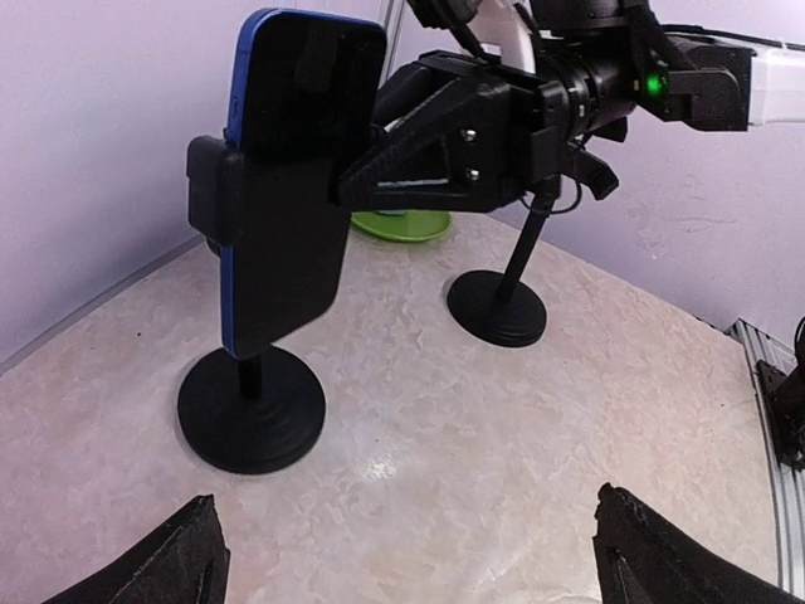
the blue-edged phone at (283, 189) alignment move from the gripper's centerline: 0.045 m left, 0.056 m up.
the phone stand at (252, 409) lateral side relative to the gripper: Left.
the blue-edged phone at (283, 189) distance to camera: 0.157 m.
